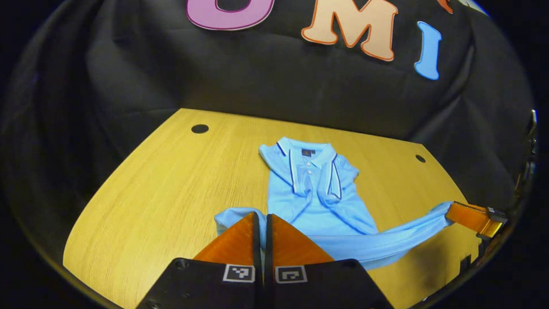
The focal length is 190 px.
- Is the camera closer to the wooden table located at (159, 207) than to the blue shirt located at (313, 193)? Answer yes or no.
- yes
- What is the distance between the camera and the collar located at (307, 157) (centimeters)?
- about 44.9 centimeters
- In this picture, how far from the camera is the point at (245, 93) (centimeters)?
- about 53.5 centimeters
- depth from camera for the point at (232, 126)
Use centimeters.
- about 54.0 centimeters
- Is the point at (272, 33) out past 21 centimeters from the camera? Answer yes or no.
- yes
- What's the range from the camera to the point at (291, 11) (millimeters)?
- about 344 millimeters
